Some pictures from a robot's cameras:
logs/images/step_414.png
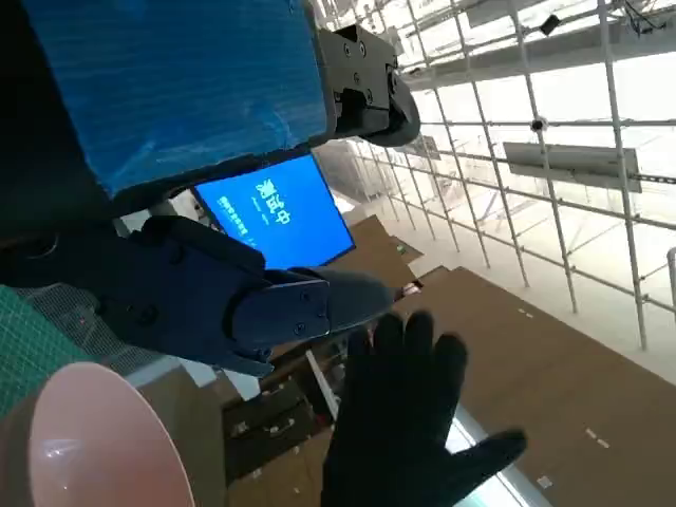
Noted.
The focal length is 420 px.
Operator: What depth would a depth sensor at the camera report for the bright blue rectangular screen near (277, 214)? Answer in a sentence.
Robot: The estimated depth of the bright blue rectangular screen near (277, 214) from the camera is 4.2 feet.
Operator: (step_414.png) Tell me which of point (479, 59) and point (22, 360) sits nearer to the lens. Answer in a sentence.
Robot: Between point (479, 59) and point (22, 360), the one closer to the camera is point (22, 360).
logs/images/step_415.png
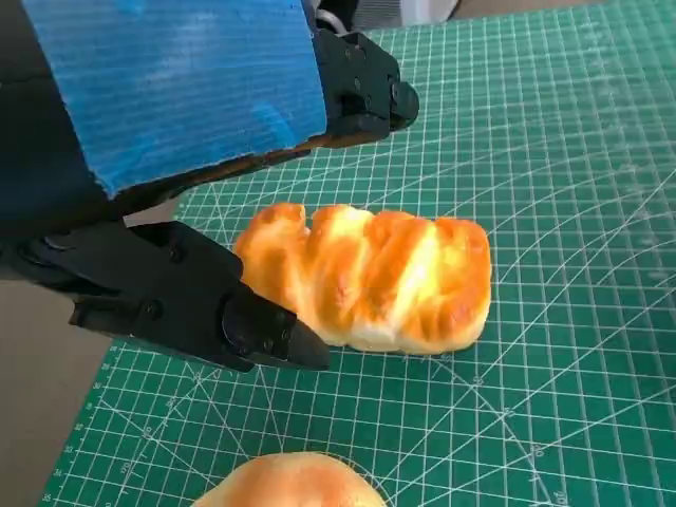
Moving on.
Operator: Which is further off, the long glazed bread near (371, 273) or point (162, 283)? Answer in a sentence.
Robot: For the long glazed bread near (371, 273) versus point (162, 283), the deeper object is the long glazed bread near (371, 273).
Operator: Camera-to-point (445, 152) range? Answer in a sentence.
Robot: The depth of point (445, 152) is 0.8 feet.
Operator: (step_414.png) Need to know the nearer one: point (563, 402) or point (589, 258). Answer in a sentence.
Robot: In the depth comparison of point (563, 402) and point (589, 258), the closer one is point (563, 402).
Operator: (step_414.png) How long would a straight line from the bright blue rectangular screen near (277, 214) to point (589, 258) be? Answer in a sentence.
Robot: A string stretched from the bright blue rectangular screen near (277, 214) to point (589, 258) would measure 9.6 feet.
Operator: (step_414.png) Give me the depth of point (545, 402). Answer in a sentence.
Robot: The camera is separated from point (545, 402) by 8.2 feet.
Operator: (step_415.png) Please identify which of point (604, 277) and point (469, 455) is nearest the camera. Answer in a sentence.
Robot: Point (604, 277) and point (469, 455) differ in depth, and the closer of them is point (469, 455).
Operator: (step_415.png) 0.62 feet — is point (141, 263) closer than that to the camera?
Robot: yes
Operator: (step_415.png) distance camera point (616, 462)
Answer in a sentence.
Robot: The camera is separated from point (616, 462) by 0.5 feet.
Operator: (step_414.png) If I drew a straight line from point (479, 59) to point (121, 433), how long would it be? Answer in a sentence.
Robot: The vector from point (479, 59) to point (121, 433) has a length of 11.8 feet.
